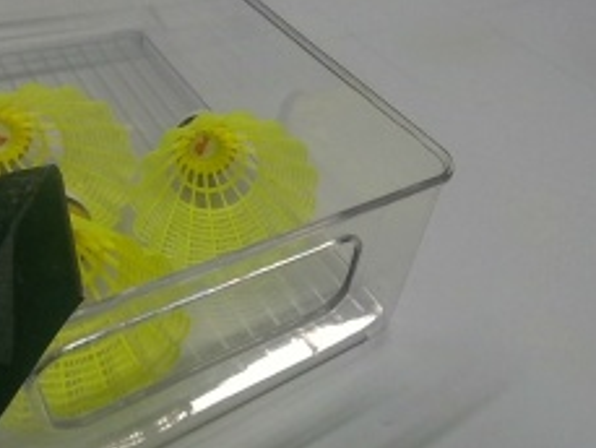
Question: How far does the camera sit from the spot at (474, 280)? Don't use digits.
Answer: two hundred thirty-five millimetres

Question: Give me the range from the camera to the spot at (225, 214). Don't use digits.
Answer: two hundred six millimetres

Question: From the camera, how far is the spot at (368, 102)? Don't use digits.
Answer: one hundred eighty millimetres

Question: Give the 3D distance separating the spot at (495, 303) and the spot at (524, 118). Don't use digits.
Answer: one hundred fifty-eight millimetres

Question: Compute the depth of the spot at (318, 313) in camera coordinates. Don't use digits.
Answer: one hundred sixty-eight millimetres

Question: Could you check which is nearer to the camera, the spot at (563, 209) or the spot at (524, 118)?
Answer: the spot at (563, 209)

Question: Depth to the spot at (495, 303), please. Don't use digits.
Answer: two hundred twenty-seven millimetres

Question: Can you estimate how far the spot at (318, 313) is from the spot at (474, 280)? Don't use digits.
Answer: ninety-six millimetres

